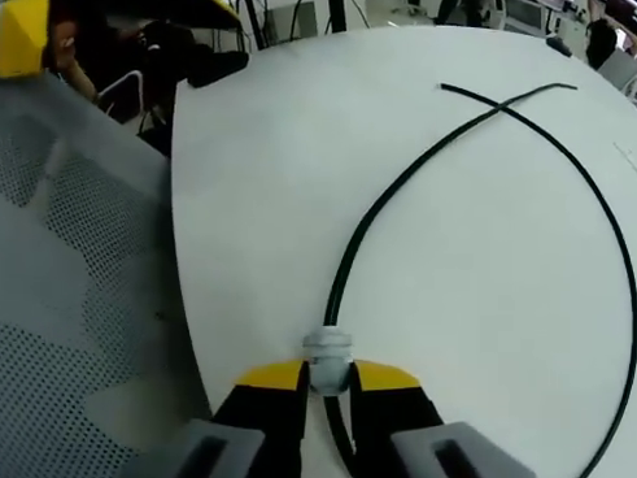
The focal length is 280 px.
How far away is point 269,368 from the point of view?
0.316 feet

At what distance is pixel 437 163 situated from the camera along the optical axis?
20.1 cm

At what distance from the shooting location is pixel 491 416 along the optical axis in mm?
104

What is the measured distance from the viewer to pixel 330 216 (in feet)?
0.602

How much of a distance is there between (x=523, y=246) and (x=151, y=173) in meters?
0.323

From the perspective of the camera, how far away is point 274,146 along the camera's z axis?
23.1cm

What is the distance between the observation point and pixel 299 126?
242 mm

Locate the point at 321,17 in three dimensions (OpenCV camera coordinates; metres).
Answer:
(-0.005, -1.564, 1.468)

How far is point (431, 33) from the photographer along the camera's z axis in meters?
0.398

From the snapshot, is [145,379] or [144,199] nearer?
[145,379]

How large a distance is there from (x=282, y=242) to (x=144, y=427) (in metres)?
0.155

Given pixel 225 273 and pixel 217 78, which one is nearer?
pixel 225 273

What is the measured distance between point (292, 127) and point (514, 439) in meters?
0.297

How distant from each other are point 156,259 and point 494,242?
253 millimetres

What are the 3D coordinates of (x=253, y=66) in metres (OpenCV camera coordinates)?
(-0.101, -0.258, 0.346)

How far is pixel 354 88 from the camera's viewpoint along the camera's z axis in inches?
10.75

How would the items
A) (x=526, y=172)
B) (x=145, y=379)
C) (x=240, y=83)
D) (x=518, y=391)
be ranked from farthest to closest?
(x=240, y=83)
(x=526, y=172)
(x=145, y=379)
(x=518, y=391)

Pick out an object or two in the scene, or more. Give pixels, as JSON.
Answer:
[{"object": "small pale cable gland", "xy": [327, 360]}, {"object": "mesh chair", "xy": [34, 265]}]
